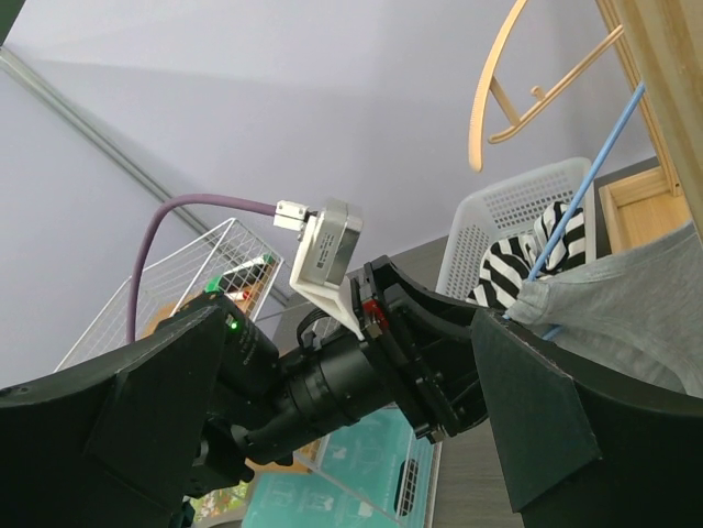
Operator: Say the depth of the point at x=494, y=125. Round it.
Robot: Estimated at 84 centimeters.
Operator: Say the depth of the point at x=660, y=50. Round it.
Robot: Estimated at 12 centimeters.
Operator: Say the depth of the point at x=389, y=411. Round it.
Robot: Estimated at 77 centimeters.
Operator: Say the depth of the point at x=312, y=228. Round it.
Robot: Estimated at 22 centimeters.
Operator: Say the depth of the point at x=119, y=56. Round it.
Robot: Estimated at 90 centimeters.
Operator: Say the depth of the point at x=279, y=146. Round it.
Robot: Estimated at 99 centimeters.
